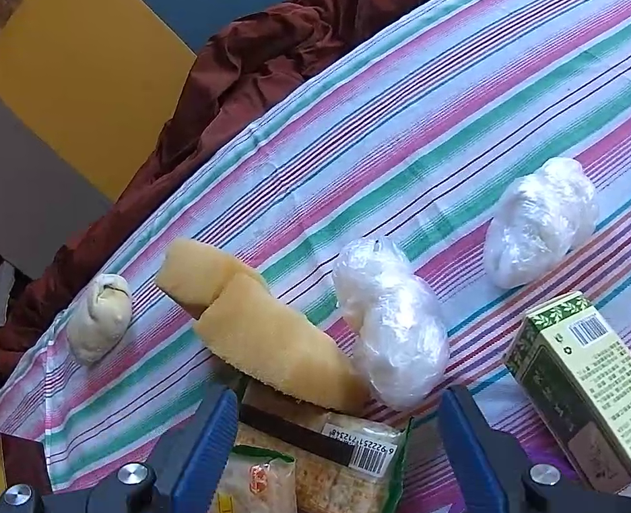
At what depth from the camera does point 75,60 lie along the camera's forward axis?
2.247 ft

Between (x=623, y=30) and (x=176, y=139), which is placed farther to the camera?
(x=176, y=139)

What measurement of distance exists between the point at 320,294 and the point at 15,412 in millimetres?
494

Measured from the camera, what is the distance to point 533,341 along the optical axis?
0.416 ft

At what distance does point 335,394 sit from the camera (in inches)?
6.69

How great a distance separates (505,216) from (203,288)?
15.0 centimetres

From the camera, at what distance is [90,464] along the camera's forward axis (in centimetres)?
27.9

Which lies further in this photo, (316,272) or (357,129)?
(357,129)

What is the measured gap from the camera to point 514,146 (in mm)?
207

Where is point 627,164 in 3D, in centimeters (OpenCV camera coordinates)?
(15.8, -5.0, 16.4)

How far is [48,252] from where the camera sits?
36.59 inches

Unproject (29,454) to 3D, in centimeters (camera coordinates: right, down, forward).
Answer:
(-29.9, 19.6, 31.5)

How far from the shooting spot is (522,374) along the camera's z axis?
0.136m

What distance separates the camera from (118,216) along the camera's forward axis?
414 mm

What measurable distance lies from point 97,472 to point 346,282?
26.6 cm

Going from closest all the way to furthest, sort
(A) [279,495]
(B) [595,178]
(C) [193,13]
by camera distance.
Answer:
(A) [279,495], (B) [595,178], (C) [193,13]

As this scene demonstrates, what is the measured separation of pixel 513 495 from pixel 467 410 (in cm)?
3.2

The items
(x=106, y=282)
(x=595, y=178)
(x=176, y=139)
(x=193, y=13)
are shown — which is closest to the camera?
(x=595, y=178)

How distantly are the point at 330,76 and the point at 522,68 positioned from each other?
0.534 ft

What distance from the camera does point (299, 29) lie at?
1.547 feet

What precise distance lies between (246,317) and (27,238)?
101.7cm

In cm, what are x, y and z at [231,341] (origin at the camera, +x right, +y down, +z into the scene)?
(-3.7, 3.7, 17.6)

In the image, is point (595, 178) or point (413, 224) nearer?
point (595, 178)
